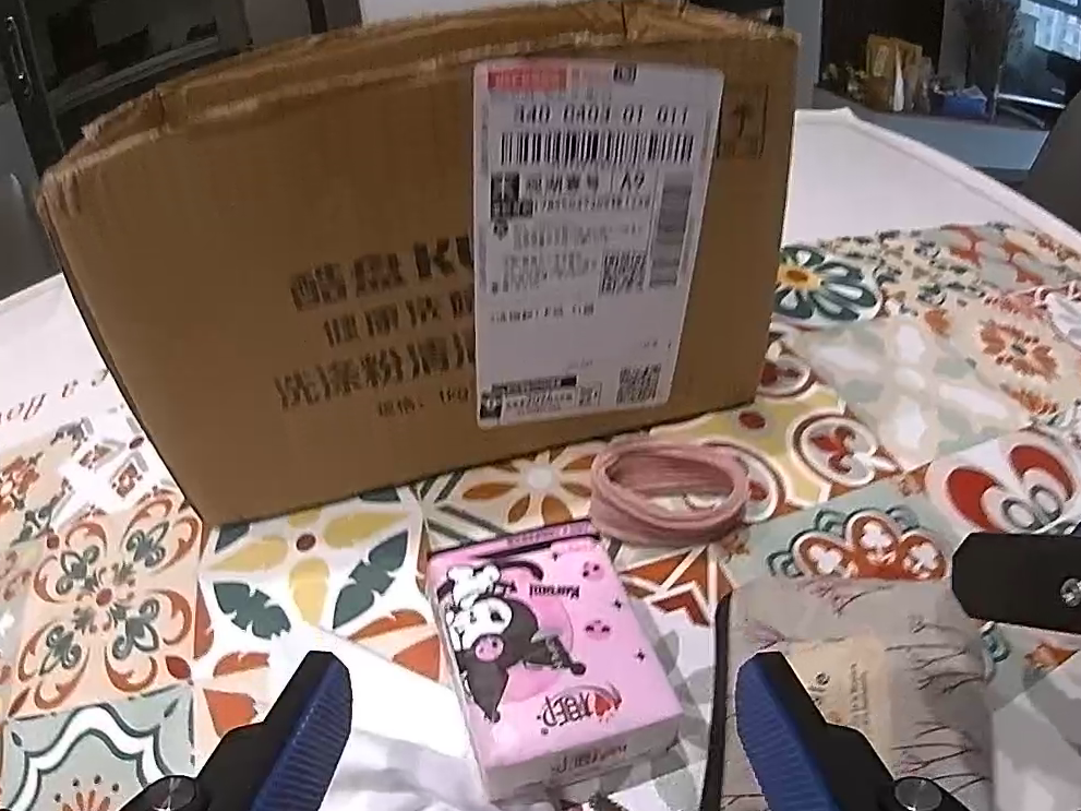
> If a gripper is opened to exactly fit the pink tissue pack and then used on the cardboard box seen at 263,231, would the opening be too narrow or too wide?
Too narrow
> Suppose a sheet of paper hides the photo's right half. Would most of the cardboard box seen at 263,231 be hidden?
No
